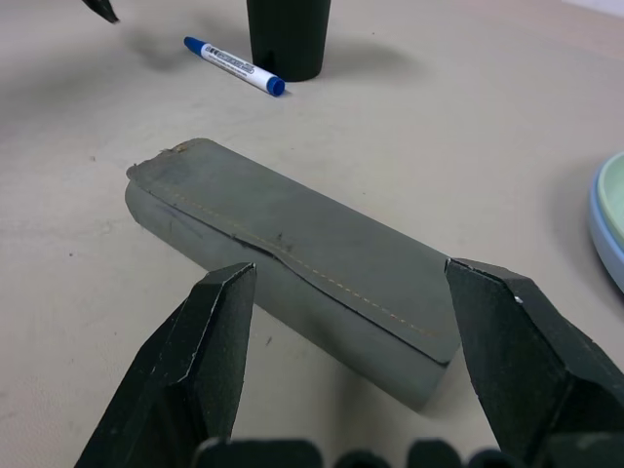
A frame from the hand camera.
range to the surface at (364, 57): 13.0 inches.
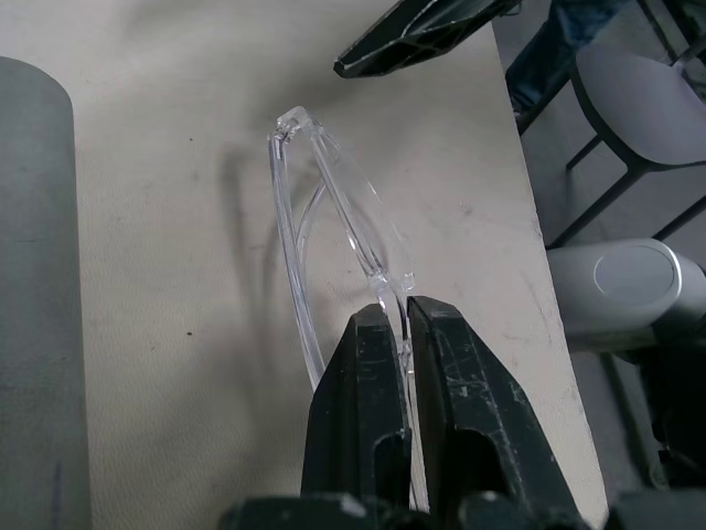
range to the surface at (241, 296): 5.2 inches.
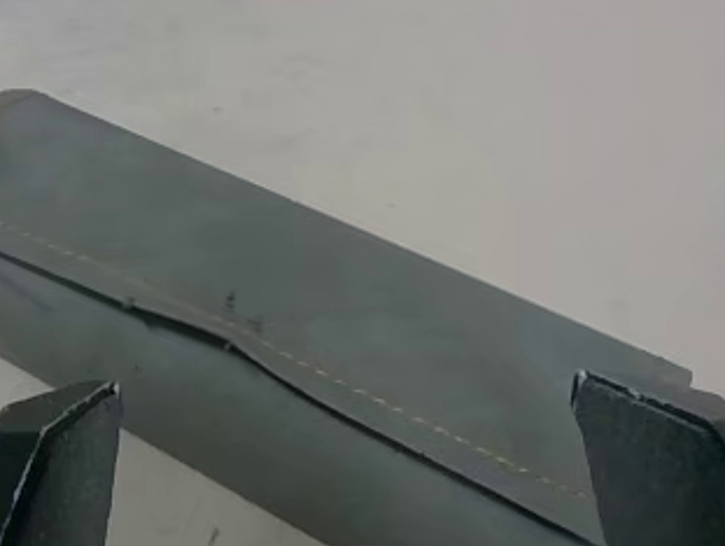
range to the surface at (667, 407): 3.4 inches.
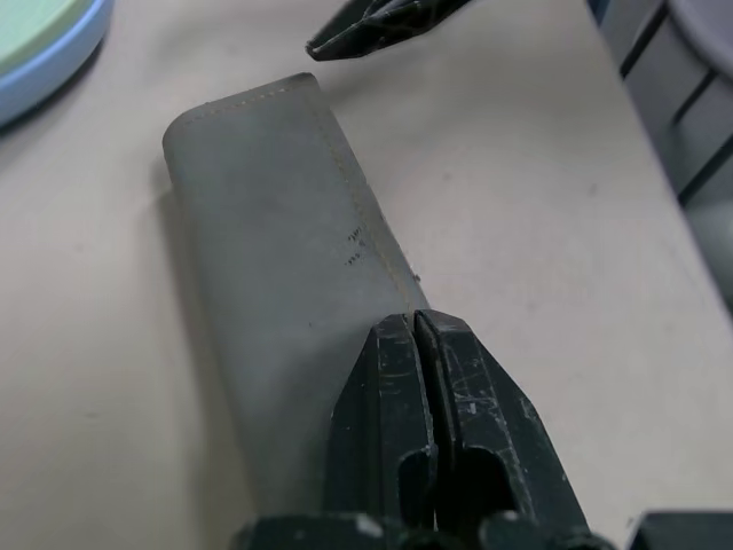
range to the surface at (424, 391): 2.7 inches.
